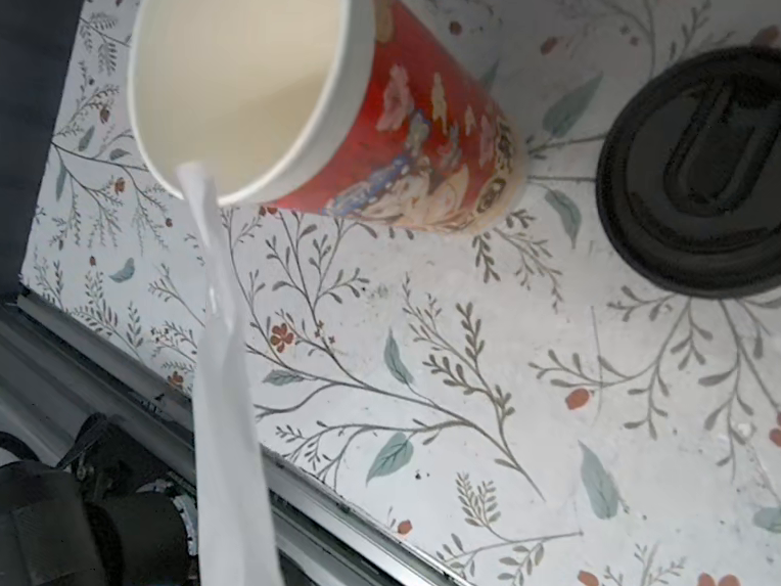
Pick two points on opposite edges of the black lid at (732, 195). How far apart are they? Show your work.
True span ≈ 8.8 cm
Endpoints: (732, 48), (732, 296)
Span in pixels = 296 − 48 = 248 px
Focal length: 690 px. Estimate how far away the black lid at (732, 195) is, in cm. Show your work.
Distance from the camera = focal length × true span ÷ span in pixels = 690 × 8.8 ÷ 248 = 24.5 cm
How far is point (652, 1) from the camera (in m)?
0.29
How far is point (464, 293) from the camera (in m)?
0.33
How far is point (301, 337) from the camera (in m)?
0.39
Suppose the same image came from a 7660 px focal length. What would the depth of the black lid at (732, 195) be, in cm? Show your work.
Distance from the camera = focal length × true span ÷ span in pixels = 7660 × 8.8 ÷ 248 = 271.8 cm
